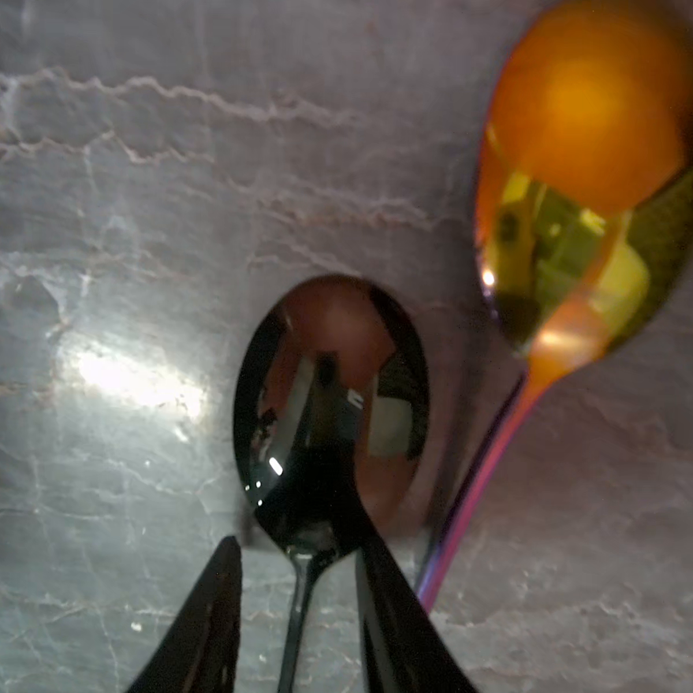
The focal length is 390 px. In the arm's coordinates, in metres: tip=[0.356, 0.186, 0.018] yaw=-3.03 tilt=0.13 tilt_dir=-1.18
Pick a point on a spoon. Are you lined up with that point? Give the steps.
Spoon: at (599, 167)
Where the gripper would land: (301, 540)
Gap right in the picture ≈ 0.045 m
Gap up in the picture ≈ 0.082 m
Picture right, in the arm's axes = (cos(yaw), sin(yaw)) = (cos(-3.03), sin(-3.03)) = (-0.994, -0.111)
Picture up, in the arm's axes = (-sin(yaw), cos(yaw)) = (0.111, -0.994)
Move = gap right · picture right + gap up · picture up = 0.045 · (-0.994, -0.111) + 0.082 · (0.111, -0.994) = (-0.036, -0.087) m
Target = tip + move = (0.356, 0.186) + (-0.036, -0.087) = (0.320, 0.099) m
Distance to move = √((-0.036)² + (-0.087)²) = 0.094 m
Lined up (within 0.02 m)? 0.094 ≥ 0.02, so no
